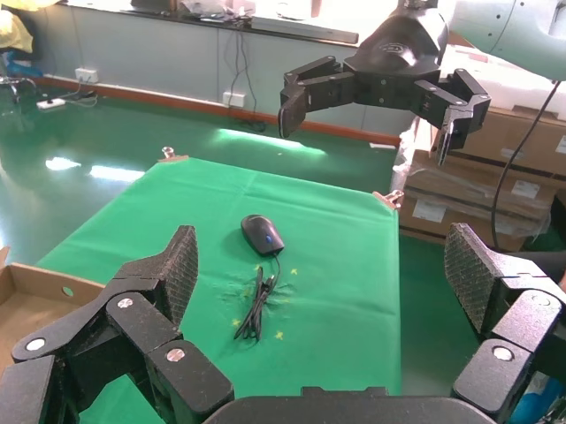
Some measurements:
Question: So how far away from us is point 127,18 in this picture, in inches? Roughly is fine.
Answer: 108 in

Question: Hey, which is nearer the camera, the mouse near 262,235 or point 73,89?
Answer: The mouse near 262,235

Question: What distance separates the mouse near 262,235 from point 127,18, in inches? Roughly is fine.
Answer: 106 in

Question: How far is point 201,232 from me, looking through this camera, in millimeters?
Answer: 744 mm

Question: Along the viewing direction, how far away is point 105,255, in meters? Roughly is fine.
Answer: 0.67 m

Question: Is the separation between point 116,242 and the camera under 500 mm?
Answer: No

